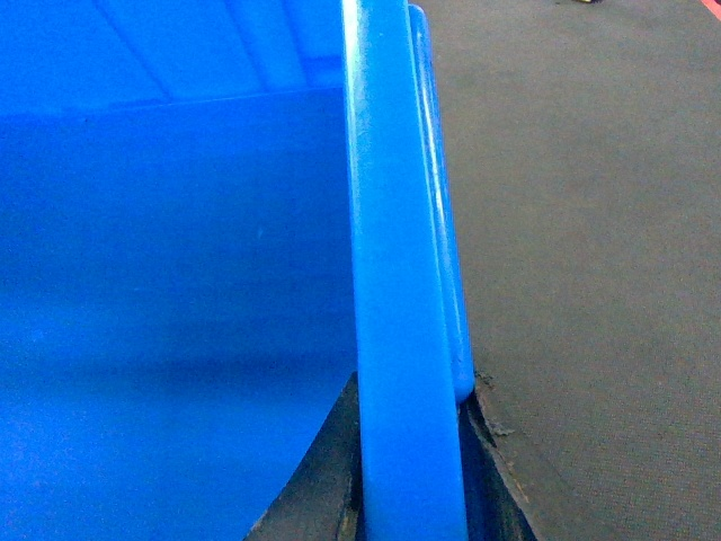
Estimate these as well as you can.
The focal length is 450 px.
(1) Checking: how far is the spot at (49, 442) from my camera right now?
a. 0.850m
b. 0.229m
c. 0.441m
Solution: b
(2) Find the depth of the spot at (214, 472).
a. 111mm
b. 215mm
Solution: b
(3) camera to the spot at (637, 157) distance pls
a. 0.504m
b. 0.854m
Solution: a
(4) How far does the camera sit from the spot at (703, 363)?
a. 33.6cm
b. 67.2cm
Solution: a
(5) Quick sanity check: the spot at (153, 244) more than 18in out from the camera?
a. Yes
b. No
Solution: b
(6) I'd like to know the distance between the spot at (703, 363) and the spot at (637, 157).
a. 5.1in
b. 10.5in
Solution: b
